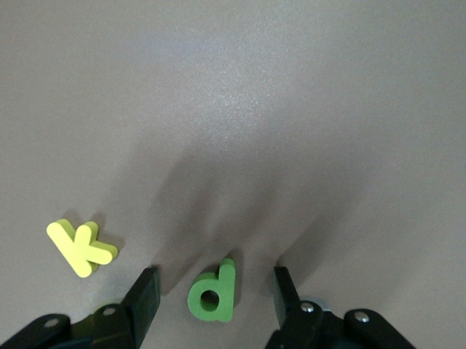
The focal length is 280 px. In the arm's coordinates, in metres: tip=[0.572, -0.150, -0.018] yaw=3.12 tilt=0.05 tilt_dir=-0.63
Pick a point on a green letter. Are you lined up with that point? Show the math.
Green letter: at (212, 294)
Going straight down, the gripper lands at: (215, 278)
Error right in the image ≈ -0.001 m
Error up in the image ≈ -0.005 m
Image right, in the arm's axes = (cos(yaw), sin(yaw)) = (cos(3.12), sin(3.12)) = (-1.000, 0.022)
Image up, in the arm's axes = (-sin(yaw), cos(yaw)) = (-0.022, -1.000)
Move = error right × image right + error up × image up = -0.001 × (-1.000, 0.022) + (-0.005) × (-0.022, -1.000) = (0.001, 0.005) m
Goal = tip + move = (0.572, -0.150) + (0.001, 0.005) = (0.573, -0.145) m
Length of the move = √(0.001² + 0.005²) = 0.005 m
Lined up (within 0.02 m)? 0.005 < 0.02, so yes
